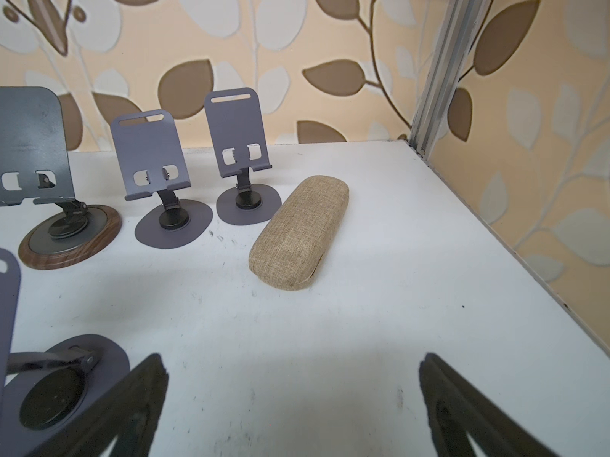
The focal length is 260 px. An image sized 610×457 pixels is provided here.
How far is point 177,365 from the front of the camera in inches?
7.37

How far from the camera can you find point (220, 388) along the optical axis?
0.178 m

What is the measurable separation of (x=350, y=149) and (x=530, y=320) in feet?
1.059

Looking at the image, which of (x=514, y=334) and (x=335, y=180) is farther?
(x=335, y=180)

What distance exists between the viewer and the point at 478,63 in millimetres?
406

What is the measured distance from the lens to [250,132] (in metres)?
0.282

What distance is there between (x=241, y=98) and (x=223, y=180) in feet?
0.425

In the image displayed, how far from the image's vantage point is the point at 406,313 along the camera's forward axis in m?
0.229

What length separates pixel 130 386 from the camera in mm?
77

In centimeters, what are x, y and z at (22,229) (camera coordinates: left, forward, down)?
(33.7, 28.4, 0.1)

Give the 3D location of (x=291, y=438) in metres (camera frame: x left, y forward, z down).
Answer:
(0.009, 0.162, 0.122)

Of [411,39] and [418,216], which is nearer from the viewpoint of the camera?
[418,216]

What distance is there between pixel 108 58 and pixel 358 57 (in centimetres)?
39.4

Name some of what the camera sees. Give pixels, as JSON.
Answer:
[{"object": "tan glasses case", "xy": [299, 233]}]

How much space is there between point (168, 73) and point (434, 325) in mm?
482

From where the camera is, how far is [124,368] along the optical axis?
0.183m

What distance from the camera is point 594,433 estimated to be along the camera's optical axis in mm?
176

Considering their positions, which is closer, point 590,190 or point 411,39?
point 590,190
